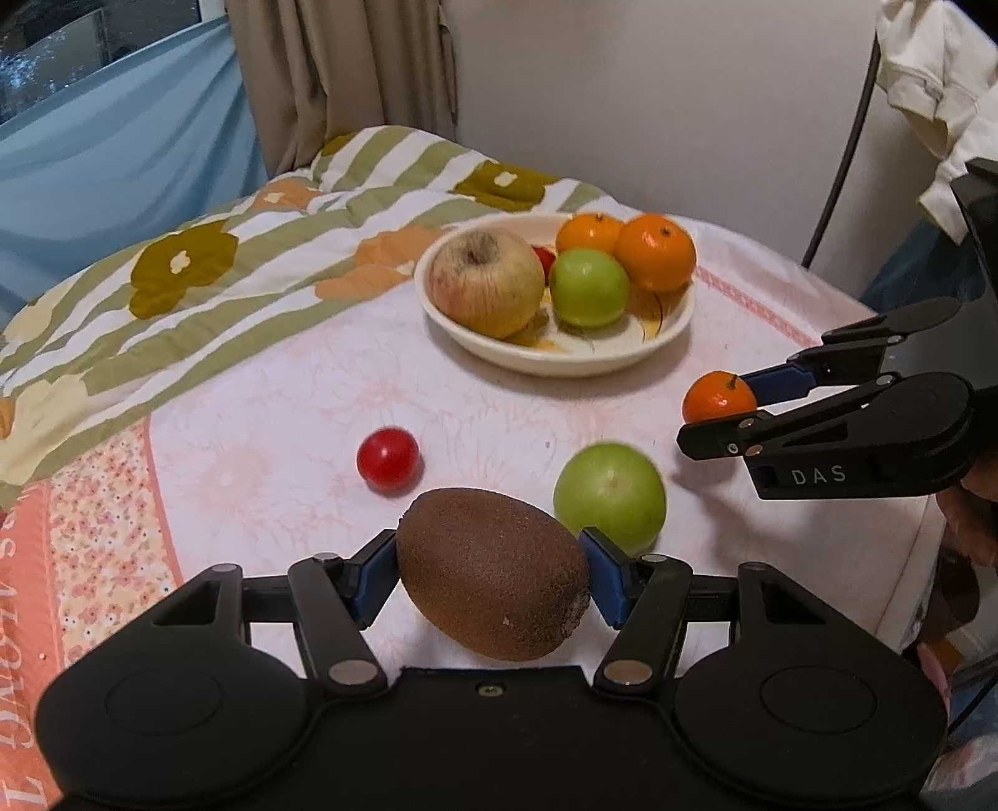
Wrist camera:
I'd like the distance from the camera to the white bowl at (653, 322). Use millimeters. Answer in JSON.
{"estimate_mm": 324}
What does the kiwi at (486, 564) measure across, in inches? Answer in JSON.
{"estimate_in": 2.4}
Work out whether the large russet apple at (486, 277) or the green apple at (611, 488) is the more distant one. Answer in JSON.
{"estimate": "large russet apple"}
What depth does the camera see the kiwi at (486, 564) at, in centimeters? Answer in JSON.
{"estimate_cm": 12.5}
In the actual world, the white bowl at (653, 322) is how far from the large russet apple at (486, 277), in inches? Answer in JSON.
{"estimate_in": 5.4}
